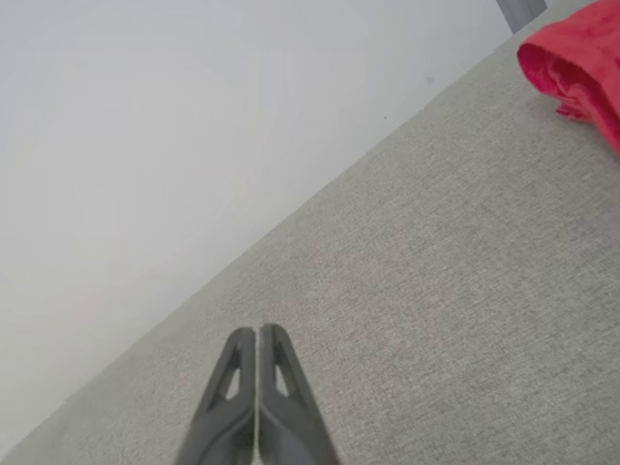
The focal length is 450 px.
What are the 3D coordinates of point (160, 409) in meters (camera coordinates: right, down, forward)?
(-0.121, 0.144, 0.343)

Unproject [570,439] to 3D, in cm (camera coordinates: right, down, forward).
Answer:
(9.2, 7.4, 16.6)

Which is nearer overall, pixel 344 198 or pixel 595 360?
pixel 595 360

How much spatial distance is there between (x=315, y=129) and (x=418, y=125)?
0.420 ft

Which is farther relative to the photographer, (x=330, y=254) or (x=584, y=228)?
(x=330, y=254)

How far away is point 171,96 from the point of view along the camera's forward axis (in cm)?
42.3

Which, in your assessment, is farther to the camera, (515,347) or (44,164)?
(44,164)

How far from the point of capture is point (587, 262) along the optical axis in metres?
0.206

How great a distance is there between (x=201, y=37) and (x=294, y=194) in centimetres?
18.2

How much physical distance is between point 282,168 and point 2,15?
290mm

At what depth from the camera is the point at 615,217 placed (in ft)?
0.698

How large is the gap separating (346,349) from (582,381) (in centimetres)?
11.4

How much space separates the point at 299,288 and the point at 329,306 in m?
0.043

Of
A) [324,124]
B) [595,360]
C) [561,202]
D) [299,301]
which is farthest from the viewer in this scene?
[324,124]

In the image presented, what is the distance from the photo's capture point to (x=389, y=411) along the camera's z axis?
213 mm

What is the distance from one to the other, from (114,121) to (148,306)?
8.45 inches

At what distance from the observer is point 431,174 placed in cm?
32.5

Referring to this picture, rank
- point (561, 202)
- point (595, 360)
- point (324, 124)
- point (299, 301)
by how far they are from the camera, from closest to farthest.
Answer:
point (595, 360) → point (561, 202) → point (299, 301) → point (324, 124)

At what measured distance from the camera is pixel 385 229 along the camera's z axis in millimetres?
314

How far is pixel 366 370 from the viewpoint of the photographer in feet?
0.778

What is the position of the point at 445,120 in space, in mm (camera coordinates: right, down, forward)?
(102, -85, 366)

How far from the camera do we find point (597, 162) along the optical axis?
24.1 centimetres

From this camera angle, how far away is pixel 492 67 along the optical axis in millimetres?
381
